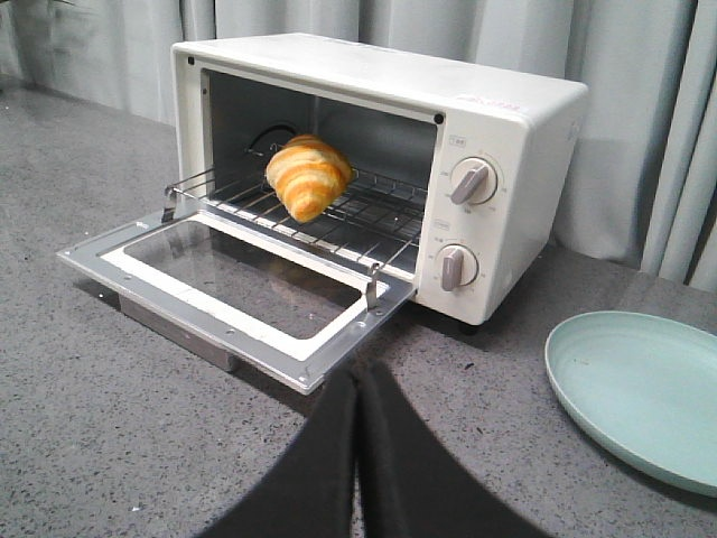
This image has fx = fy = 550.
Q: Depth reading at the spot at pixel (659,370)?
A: 473 mm
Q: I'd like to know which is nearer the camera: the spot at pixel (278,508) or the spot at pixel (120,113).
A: the spot at pixel (278,508)
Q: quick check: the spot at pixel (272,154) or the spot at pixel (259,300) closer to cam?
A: the spot at pixel (259,300)
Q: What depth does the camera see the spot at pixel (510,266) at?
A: 478 mm
